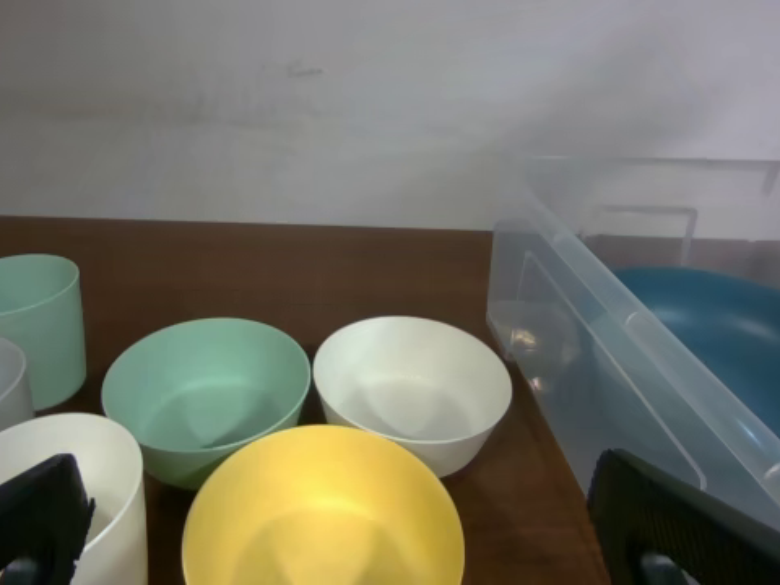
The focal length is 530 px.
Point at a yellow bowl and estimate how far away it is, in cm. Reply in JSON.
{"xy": [322, 511], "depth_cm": 28.3}
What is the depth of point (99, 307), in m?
0.46
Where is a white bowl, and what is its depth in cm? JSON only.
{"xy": [413, 382], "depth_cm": 37.9}
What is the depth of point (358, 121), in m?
0.57
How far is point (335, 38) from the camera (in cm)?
52.5
